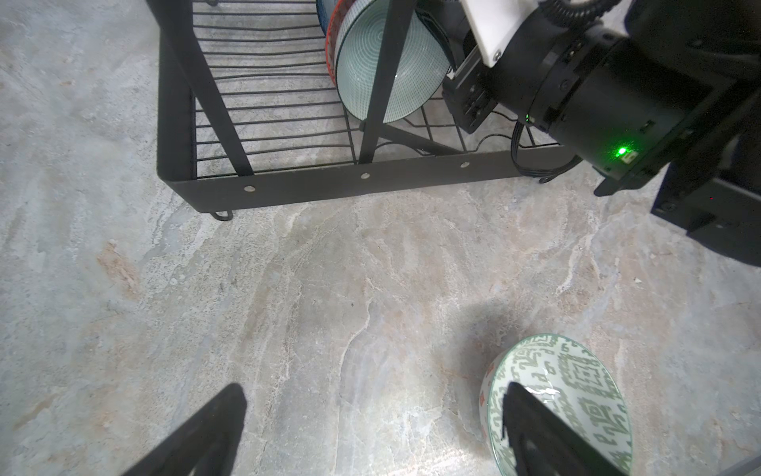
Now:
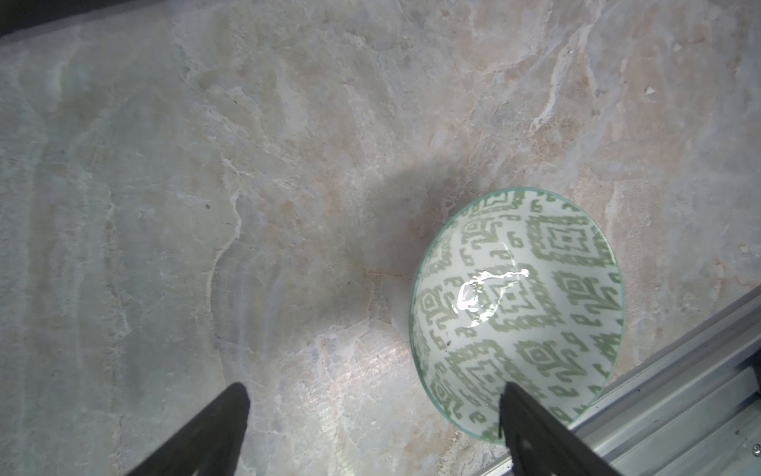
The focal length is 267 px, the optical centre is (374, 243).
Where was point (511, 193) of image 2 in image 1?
[550, 336]
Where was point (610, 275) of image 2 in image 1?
[618, 406]
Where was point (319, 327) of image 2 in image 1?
[407, 405]
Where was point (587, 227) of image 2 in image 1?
[599, 368]
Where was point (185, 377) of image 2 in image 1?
[313, 422]
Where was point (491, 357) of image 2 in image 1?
hidden
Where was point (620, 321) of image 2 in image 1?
[629, 443]
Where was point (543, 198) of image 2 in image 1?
[569, 343]
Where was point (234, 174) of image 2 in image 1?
[370, 288]
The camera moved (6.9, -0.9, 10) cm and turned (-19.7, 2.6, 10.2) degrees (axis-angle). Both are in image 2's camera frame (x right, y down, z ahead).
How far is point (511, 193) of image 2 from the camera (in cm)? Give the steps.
Match in image 1: (550, 336)
Lens distortion: small
Corrected for the turn = (550, 336) rotated by (19.7, -2.6, -10.2) degrees = (532, 211)
Shift in x = 532 - 511 = 21 px
Pixels from centre = 532 - 374 = 158 px
Depth = (focal length × move right - pixels from centre × move ahead) / shift = (267 × 6.9 - 158 × 10) / 21 = (1842.3 - 1580) / 21 = 262.3 / 21 = 12.5 cm
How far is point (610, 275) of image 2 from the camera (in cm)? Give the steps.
Match in image 1: (618, 406)
Lens distortion: small, but non-square pixels can throw off triangulation
Estimated depth ≈ 14.0 cm
